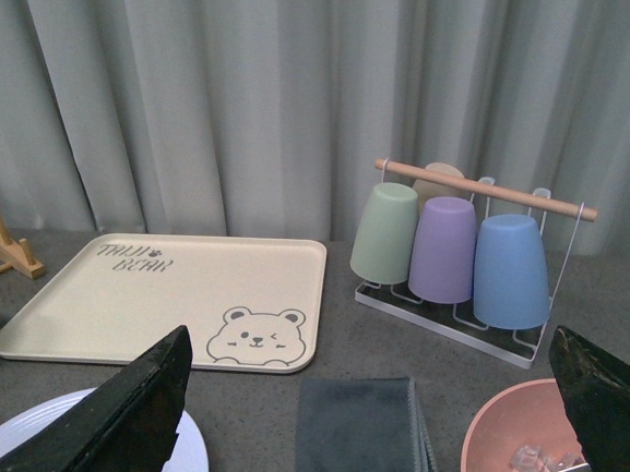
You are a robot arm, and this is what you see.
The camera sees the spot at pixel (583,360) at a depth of 0.087 m.
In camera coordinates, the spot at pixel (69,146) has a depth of 0.696 m.
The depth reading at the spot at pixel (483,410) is 0.315 m.
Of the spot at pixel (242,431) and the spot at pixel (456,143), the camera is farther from the spot at pixel (456,143).
